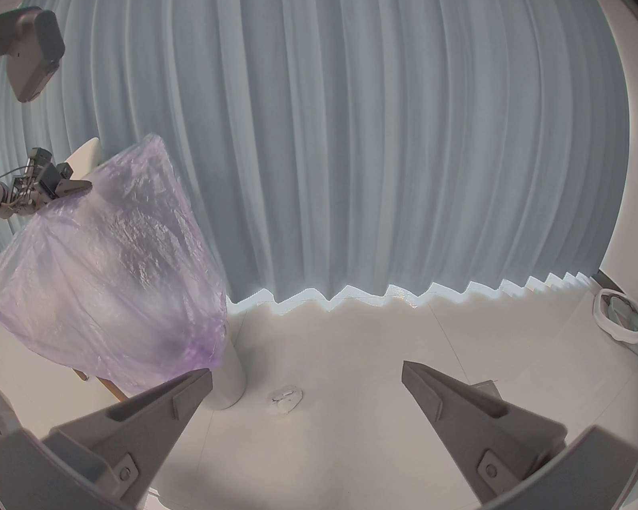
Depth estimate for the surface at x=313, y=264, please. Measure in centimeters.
81.3 cm.
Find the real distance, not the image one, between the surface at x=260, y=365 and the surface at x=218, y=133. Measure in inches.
29.8 in.
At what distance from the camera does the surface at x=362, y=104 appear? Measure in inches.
20.0 in.
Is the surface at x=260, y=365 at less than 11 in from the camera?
No.
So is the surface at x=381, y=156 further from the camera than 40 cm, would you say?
Yes.
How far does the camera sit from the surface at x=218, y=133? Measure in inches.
22.4 in.
